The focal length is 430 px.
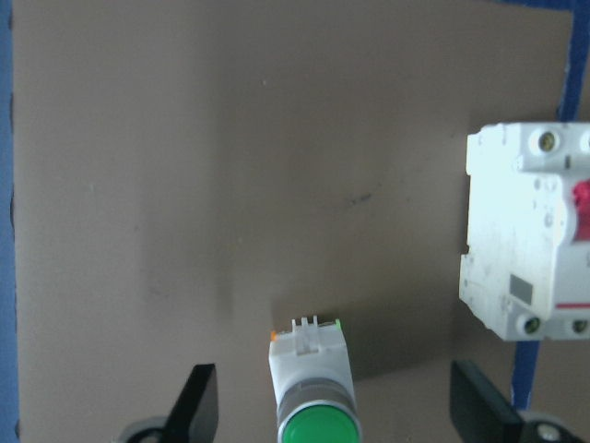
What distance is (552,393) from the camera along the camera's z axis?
204 millimetres

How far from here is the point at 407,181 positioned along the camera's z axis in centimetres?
18.7

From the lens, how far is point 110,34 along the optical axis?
17.4cm

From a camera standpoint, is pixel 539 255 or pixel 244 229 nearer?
pixel 539 255

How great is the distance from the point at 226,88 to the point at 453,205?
111 mm

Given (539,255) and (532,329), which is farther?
(532,329)

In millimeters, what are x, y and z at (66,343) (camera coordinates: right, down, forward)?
(-106, 57, 193)

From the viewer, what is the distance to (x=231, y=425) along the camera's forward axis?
201 millimetres

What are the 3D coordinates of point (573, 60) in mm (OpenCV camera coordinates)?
(117, -68, 181)

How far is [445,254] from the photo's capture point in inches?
7.58

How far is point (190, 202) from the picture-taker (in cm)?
18.6

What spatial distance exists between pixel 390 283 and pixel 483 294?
40 mm

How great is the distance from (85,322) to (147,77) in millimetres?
112

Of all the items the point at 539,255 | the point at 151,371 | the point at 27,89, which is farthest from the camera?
the point at 151,371

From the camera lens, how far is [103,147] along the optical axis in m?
0.181

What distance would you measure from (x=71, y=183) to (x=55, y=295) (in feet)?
0.168

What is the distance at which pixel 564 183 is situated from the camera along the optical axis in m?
0.123

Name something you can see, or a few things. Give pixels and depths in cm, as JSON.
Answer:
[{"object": "white circuit breaker", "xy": [530, 235], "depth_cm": 13.9}, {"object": "button", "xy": [314, 392], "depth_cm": 14.4}]
